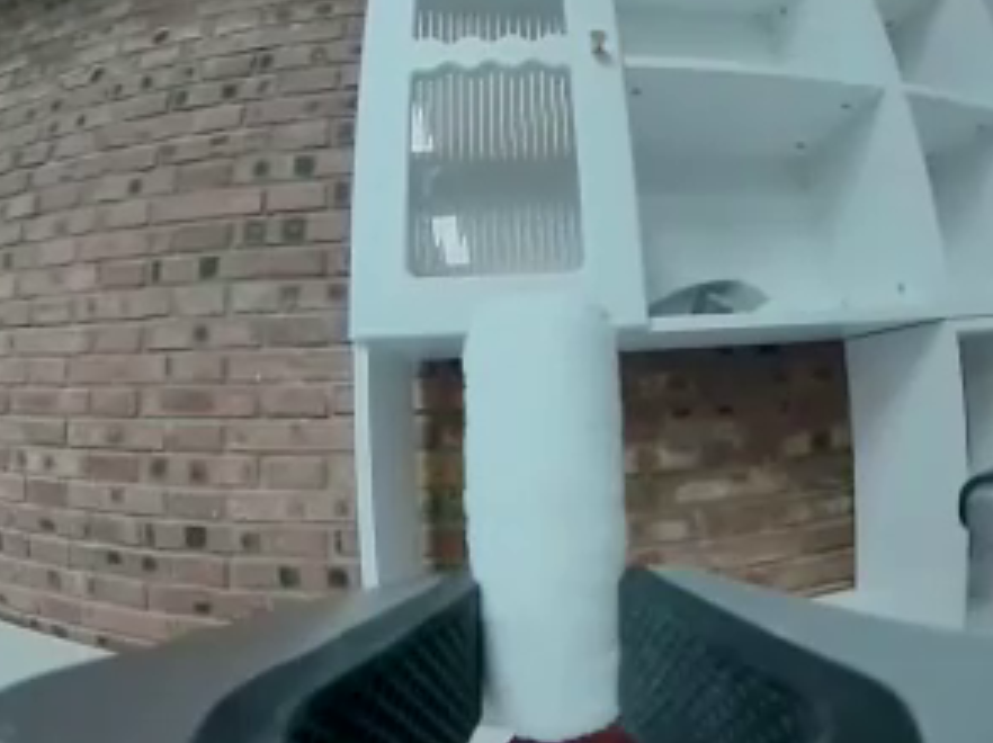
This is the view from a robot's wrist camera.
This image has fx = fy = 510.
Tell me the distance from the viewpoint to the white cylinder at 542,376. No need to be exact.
0.10 m.
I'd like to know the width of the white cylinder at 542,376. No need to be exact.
0.03 m.
